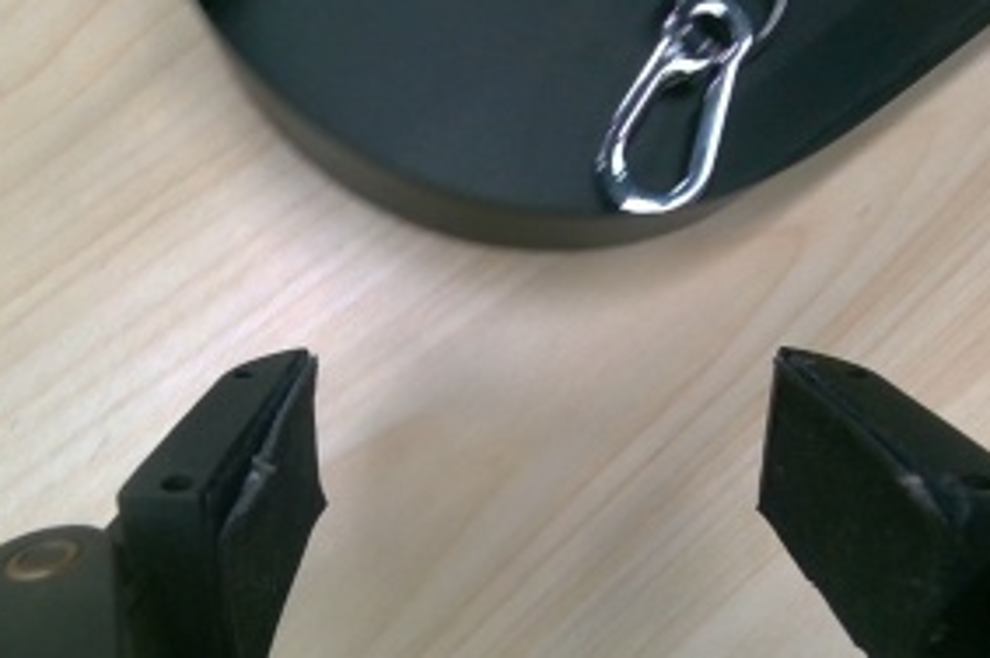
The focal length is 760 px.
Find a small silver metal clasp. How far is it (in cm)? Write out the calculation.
Location: (701, 47)
Opposite edges: (634, 87), (724, 127)
Span in the image = sqrt((724 - 634)^2 + (127 - 87)^2) = 98 px
Physical span: about 2.1 cm
Distance = focal length * physical span / span in the image = 760 * 2.1 / 98 = 16.3 cm
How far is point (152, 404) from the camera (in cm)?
14.8
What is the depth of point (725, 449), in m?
0.157
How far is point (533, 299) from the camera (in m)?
0.156
